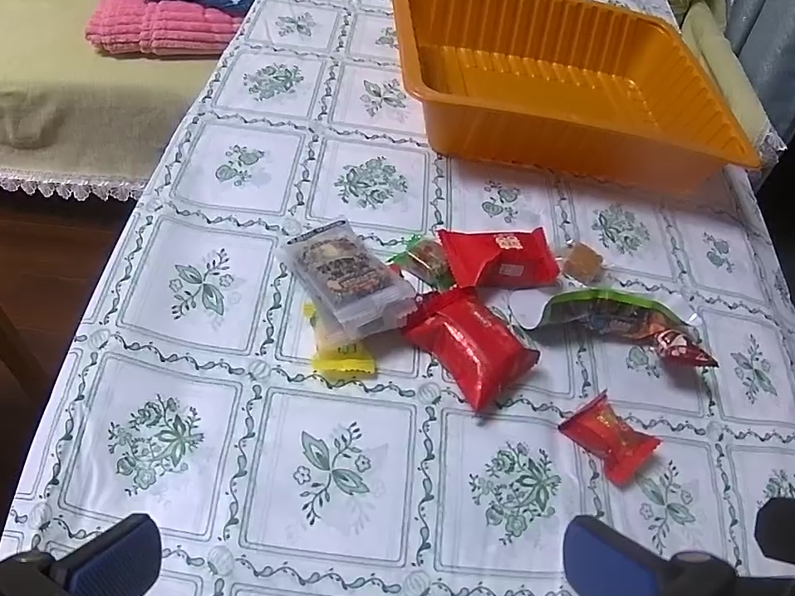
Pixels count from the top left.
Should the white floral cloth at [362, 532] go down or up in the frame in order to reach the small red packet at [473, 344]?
up

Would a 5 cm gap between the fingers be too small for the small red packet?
no

